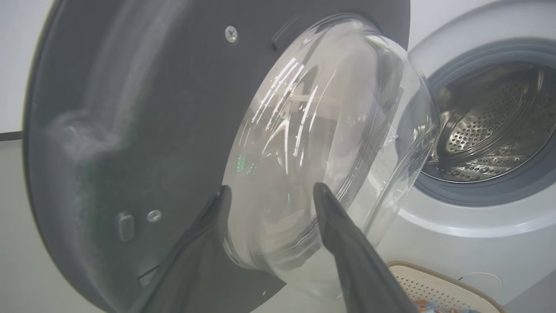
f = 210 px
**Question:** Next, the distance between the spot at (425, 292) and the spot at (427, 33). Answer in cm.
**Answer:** 55.7 cm

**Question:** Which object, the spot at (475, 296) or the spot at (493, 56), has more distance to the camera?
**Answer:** The spot at (475, 296)

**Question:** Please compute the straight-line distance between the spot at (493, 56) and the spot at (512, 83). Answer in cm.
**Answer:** 5.7 cm

